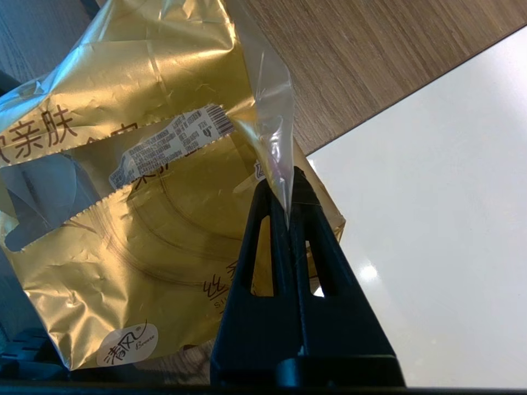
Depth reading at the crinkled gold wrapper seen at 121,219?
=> 0.135 m
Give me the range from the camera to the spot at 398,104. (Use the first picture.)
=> 0.262 m
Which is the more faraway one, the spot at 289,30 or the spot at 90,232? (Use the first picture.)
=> the spot at 289,30
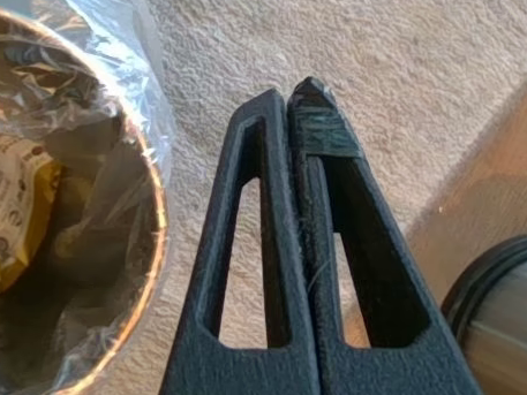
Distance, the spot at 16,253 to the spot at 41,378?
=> 0.144 m
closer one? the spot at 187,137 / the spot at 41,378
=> the spot at 41,378
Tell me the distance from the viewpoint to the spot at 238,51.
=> 0.646 m
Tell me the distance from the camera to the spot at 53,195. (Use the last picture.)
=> 0.518 m
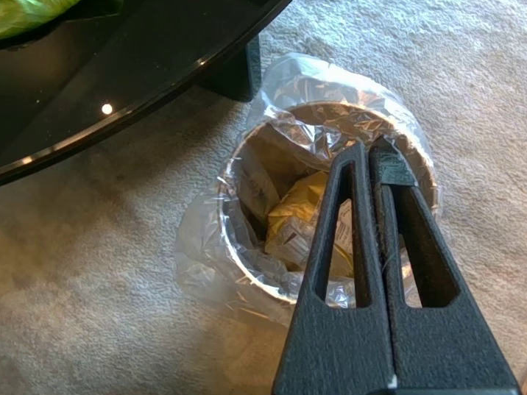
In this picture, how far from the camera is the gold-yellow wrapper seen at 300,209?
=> 0.575 m
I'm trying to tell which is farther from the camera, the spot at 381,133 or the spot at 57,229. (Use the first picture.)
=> the spot at 381,133
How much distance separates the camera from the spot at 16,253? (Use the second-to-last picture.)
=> 0.476 m
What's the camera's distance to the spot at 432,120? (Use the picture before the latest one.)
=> 0.699 m
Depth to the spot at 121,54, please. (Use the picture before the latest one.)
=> 0.316 m
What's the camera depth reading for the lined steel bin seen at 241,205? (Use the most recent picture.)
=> 0.489 m
